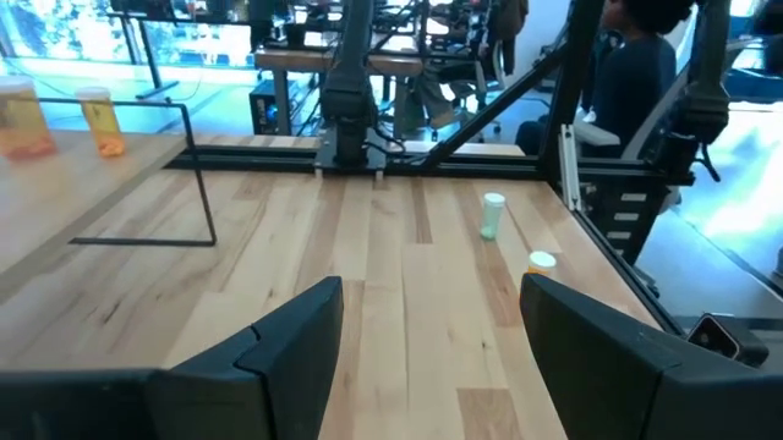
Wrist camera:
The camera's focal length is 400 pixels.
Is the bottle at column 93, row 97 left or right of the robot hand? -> left
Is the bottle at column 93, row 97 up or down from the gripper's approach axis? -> up
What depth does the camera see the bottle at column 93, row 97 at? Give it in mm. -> 348
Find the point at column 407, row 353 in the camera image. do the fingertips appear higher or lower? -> higher
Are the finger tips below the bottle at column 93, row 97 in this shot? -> yes
